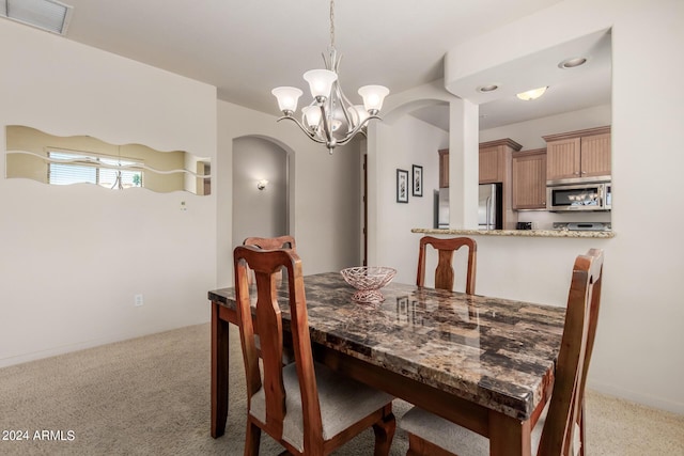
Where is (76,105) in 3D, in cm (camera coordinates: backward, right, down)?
(-282, -224, -104)

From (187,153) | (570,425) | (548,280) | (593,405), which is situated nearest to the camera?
(570,425)

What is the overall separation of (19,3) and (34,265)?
6.20ft

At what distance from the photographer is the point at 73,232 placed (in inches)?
111

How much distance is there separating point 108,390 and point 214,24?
2.69 meters

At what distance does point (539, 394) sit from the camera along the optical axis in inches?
31.0

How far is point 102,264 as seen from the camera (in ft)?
9.77

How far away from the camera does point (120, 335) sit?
308 centimetres

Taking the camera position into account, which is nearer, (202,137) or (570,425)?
(570,425)

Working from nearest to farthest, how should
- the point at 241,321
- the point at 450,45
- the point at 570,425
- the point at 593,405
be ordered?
1. the point at 570,425
2. the point at 241,321
3. the point at 593,405
4. the point at 450,45

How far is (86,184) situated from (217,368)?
88.9 inches

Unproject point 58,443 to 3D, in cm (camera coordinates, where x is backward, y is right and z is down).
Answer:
(-168, -142, 108)

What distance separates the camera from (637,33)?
6.68 feet

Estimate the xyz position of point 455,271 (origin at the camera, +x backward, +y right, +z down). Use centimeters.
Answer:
(-298, 101, 39)

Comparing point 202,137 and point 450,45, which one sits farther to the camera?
point 202,137

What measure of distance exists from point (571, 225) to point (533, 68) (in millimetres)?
2954

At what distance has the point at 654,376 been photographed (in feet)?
6.56

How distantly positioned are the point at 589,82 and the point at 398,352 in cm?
429

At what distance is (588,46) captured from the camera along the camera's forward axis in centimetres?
233

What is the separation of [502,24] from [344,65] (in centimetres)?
137

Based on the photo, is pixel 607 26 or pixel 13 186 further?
pixel 13 186

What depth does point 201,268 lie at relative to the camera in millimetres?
3660

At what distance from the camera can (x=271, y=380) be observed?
46.7 inches
